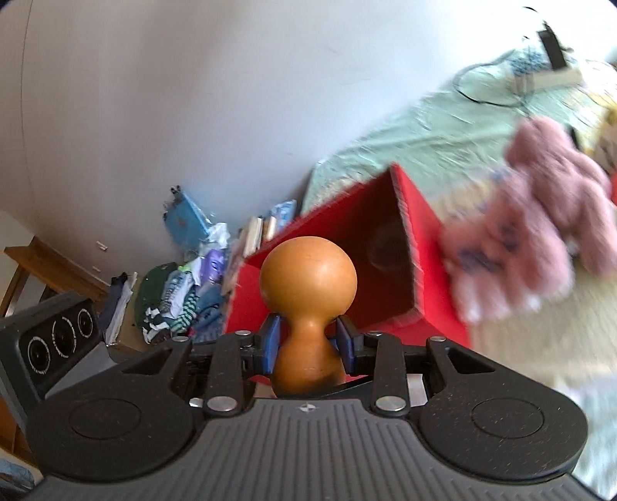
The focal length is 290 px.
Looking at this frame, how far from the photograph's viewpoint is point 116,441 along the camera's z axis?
0.039 metres

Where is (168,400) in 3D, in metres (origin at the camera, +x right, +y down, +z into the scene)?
(-0.033, 0.035, 0.055)

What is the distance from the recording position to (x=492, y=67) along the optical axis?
1.268 ft

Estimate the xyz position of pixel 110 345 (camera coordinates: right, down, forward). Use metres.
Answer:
(-0.912, 0.425, 1.032)

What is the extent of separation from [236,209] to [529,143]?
0.903m

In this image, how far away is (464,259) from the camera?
9.03 inches

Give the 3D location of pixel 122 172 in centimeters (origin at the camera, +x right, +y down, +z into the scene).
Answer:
(-70.2, -29.9, 88.0)

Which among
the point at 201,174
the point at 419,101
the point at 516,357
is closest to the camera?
the point at 516,357

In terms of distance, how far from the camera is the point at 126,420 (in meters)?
0.045

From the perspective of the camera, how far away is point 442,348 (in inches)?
3.01

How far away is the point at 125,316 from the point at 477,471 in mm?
1320

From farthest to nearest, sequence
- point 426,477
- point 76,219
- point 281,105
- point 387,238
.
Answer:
point 76,219 → point 281,105 → point 387,238 → point 426,477

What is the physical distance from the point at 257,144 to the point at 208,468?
769mm

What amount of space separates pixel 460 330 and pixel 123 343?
1.236 meters

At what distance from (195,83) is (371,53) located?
42.6 cm

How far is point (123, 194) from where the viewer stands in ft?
3.229

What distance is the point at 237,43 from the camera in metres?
0.489

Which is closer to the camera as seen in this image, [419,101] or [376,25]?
[376,25]

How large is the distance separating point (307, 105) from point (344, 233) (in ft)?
1.343

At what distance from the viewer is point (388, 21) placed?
402 mm

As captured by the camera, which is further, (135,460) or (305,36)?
(305,36)

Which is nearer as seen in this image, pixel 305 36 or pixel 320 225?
pixel 320 225

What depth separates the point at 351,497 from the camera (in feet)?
0.103
